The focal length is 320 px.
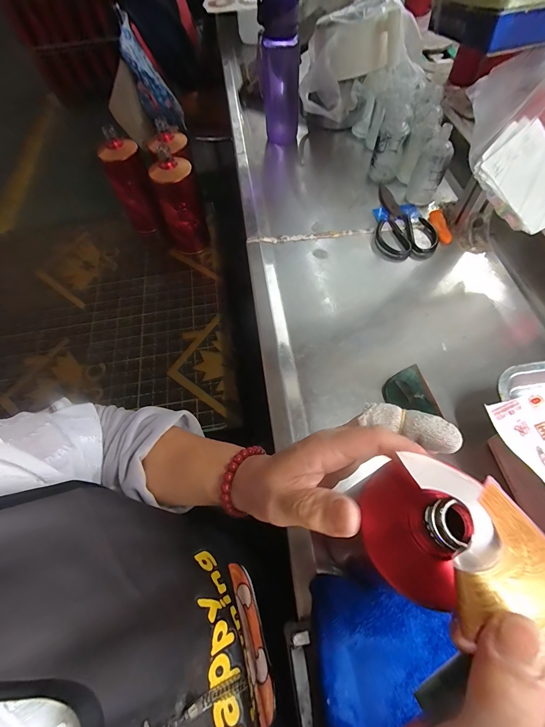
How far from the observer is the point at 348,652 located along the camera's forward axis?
0.254 m

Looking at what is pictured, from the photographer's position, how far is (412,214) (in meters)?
0.606

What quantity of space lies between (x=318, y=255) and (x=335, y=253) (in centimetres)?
3.1

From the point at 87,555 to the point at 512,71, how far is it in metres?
0.619

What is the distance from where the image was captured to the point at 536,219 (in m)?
0.445

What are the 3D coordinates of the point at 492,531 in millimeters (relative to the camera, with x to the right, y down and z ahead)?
(107, 82, 154)

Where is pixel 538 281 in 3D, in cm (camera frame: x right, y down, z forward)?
(45.2, -13.8, 53.7)

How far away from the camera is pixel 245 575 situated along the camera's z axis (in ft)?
1.131

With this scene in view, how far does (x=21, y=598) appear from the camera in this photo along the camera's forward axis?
15.9 cm

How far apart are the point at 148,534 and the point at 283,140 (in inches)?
31.11

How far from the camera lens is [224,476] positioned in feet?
0.810

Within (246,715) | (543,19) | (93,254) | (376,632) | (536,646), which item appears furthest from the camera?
(93,254)

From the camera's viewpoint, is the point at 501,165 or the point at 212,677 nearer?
the point at 212,677

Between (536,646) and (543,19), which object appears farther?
(543,19)

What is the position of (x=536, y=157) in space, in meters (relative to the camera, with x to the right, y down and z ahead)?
(0.339, -0.265, 0.407)

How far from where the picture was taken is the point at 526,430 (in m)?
0.317

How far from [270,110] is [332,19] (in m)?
0.180

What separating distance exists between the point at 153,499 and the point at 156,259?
1.993 ft

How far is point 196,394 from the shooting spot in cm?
56.2

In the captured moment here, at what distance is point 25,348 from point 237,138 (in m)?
0.644

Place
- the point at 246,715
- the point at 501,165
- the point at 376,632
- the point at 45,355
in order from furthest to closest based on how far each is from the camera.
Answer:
the point at 45,355
the point at 501,165
the point at 376,632
the point at 246,715

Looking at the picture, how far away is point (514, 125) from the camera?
394mm
